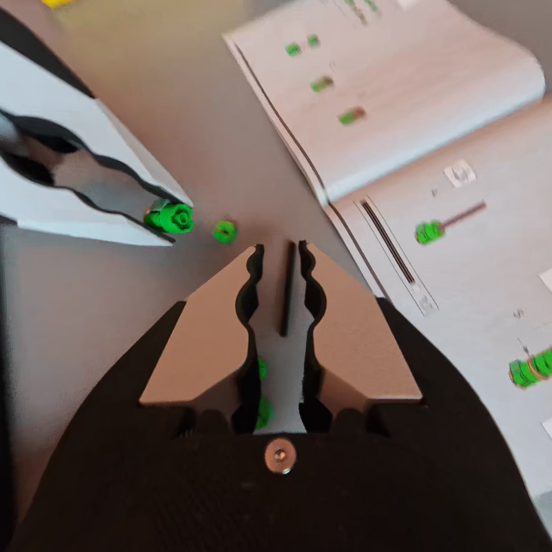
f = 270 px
Question: Which sits further from the lens, the point at (117, 224) or the point at (451, 201)?
Answer: point at (451, 201)

Question: Compared with the point at (294, 73), is the point at (328, 200) farther from the camera?
Answer: No.

Question: Looking at this photo, would you say the point at (161, 12) is nearer to the camera than the point at (98, 261)?
Answer: No.

Question: Please estimate how far the point at (328, 200) lies from the point at (469, 341). (in centimeters) Number only.
Answer: 12.5

Question: Guess how far the point at (469, 341) is from the lens. (in centimeters) Number only.
Answer: 15.3

Question: Report the point-to-point distance between the point at (98, 261) and the point at (161, 12). (in centimeters) Number only.
Answer: 26.2

